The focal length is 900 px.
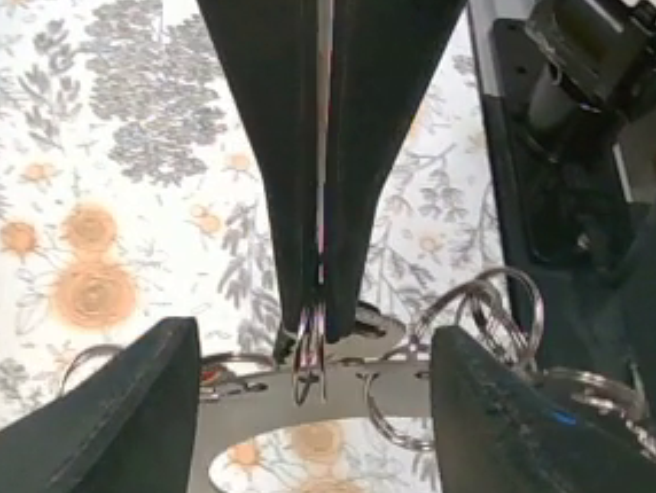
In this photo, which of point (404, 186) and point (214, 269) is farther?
point (404, 186)

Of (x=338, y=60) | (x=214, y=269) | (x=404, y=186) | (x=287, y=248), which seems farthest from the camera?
(x=404, y=186)

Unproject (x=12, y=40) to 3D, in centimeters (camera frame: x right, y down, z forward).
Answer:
(-20.2, -13.2, 57.0)

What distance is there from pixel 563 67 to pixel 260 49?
410 millimetres

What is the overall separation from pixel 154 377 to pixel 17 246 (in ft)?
1.341

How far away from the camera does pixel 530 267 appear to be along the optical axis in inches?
21.31

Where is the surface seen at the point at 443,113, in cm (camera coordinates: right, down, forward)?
(7.6, -8.8, 59.2)

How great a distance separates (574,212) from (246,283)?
0.689 feet

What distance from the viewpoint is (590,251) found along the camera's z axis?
0.548 m

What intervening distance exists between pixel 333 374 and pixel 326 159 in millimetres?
54

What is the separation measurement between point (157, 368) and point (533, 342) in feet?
1.291

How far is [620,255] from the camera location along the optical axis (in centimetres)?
55.0

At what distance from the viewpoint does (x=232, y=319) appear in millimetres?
493

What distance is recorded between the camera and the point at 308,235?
0.522ft

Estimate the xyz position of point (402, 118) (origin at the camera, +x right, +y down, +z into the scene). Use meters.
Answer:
(0.012, -0.020, 0.140)

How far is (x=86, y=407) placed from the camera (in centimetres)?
10.2

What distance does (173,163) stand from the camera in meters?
0.540

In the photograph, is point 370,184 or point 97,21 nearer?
point 370,184

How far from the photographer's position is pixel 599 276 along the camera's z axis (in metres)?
0.544

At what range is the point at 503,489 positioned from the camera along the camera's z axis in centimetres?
9.4

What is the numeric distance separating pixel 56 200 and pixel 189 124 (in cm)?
9.5

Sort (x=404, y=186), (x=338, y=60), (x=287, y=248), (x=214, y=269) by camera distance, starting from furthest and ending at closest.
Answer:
(x=404, y=186), (x=214, y=269), (x=287, y=248), (x=338, y=60)

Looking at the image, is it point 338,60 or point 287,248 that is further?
point 287,248
